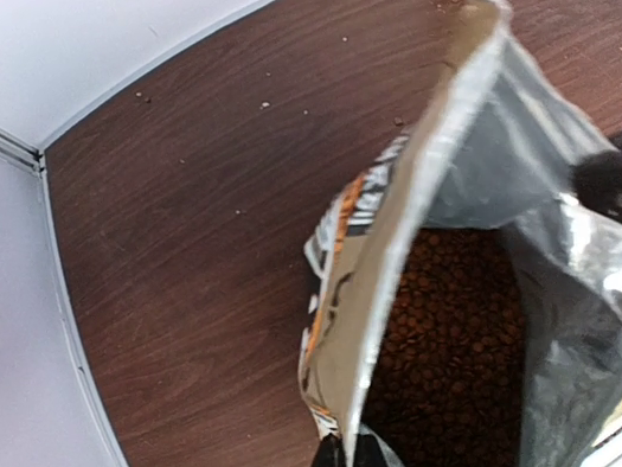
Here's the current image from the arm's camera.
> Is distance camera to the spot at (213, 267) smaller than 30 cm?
No
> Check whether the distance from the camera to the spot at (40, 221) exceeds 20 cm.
Yes
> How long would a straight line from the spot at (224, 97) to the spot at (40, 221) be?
It comes to 35.4 cm.
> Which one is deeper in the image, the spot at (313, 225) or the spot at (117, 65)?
It's the spot at (117, 65).
